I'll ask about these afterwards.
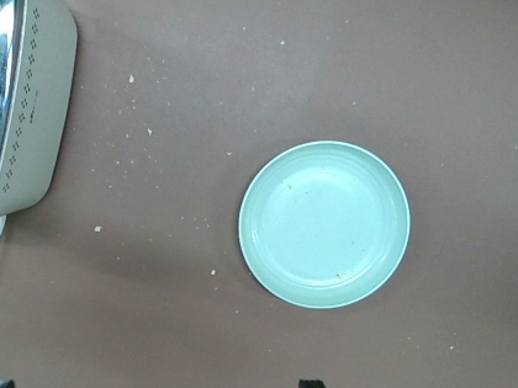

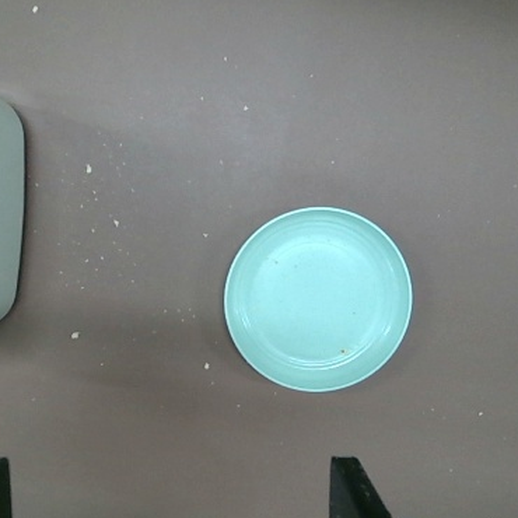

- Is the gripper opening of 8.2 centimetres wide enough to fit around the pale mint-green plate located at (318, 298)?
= no
